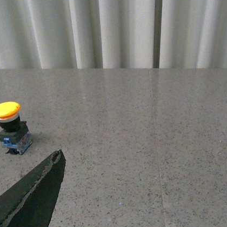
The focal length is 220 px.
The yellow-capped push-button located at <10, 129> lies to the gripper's left.
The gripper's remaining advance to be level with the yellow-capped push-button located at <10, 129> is 6.9 in.
